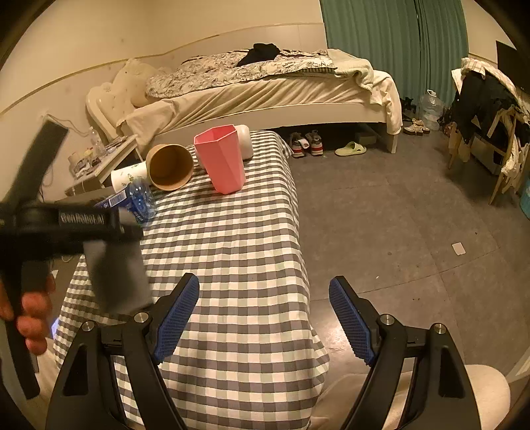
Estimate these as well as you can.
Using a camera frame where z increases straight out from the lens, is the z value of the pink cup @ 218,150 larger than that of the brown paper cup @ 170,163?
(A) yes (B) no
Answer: (B) no
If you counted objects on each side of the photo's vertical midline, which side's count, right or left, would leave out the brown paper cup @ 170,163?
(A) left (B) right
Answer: (B) right
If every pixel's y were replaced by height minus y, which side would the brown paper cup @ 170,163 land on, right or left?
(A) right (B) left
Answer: (B) left
